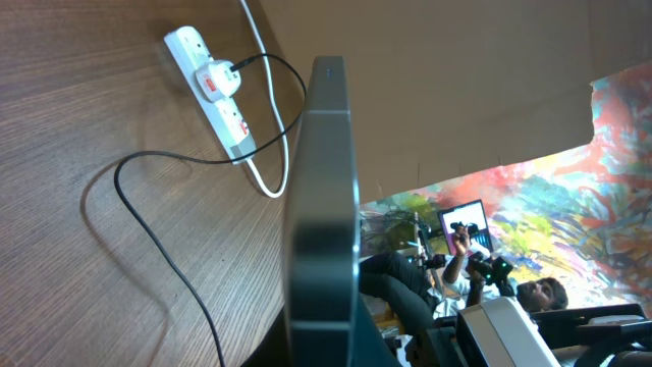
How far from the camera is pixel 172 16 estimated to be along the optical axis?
0.47m

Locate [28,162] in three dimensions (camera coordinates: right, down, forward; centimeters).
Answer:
(-24.0, -1.8, 26.2)

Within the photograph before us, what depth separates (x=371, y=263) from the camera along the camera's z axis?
1.87m

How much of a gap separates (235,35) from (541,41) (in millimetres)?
662

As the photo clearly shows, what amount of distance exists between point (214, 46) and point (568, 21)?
735mm

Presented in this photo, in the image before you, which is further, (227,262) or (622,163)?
(622,163)

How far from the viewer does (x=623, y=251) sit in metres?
2.53

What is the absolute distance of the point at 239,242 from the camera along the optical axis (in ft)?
1.59

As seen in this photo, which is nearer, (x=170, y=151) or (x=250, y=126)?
(x=170, y=151)

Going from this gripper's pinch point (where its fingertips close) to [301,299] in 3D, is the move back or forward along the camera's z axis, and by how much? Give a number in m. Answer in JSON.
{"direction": "back", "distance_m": 0.048}

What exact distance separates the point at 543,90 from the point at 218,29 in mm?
735

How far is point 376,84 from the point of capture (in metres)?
0.83

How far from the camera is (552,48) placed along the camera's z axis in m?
0.73

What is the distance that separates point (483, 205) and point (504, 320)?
2663 millimetres

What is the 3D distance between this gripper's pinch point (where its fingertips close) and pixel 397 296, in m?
1.70

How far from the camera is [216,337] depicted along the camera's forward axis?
1.275 ft

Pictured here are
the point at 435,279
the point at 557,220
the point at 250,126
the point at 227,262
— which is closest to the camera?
the point at 227,262

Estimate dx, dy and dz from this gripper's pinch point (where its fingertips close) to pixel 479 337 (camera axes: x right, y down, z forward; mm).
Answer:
(65, 30, 42)

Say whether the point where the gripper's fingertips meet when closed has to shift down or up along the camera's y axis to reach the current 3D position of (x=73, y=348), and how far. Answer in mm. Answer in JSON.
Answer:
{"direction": "down", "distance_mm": 96}

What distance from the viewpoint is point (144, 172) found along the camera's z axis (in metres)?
0.36

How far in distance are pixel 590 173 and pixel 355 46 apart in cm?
237.3

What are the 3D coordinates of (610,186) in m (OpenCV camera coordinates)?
(2.032, 0.010, 2.335)

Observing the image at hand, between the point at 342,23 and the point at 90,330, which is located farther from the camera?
the point at 342,23

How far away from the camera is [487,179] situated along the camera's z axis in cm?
246.9

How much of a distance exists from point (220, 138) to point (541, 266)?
3045 millimetres

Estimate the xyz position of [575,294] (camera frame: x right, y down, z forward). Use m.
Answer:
(2.104, 0.927, 2.766)

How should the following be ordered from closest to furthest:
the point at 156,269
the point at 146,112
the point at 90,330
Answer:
1. the point at 90,330
2. the point at 156,269
3. the point at 146,112
